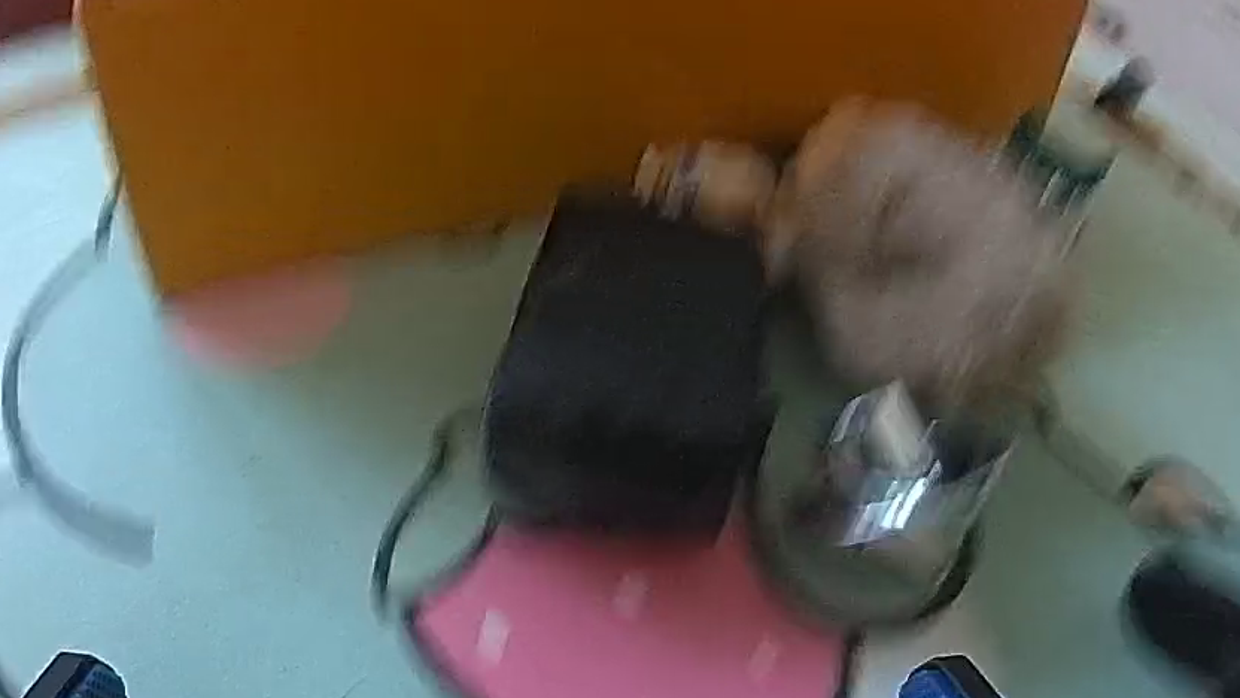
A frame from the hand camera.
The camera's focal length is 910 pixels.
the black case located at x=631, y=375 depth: 14.5 cm
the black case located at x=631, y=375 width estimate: 4.6 cm
